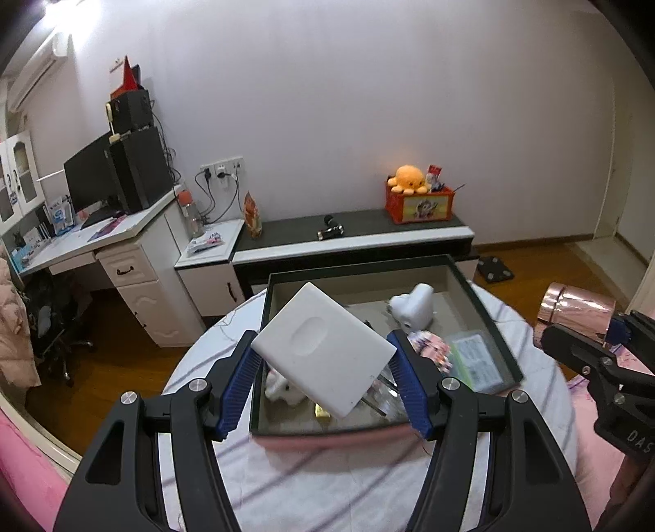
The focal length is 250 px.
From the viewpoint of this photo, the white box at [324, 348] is 100 mm away.
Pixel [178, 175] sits 1173 mm from the camera.
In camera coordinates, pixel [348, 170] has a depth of 1261 mm.
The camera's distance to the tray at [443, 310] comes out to 346 mm.
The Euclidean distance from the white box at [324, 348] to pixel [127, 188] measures 1229 mm.
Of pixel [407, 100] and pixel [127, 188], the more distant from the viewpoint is pixel [407, 100].
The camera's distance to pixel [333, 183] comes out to 1300 mm.
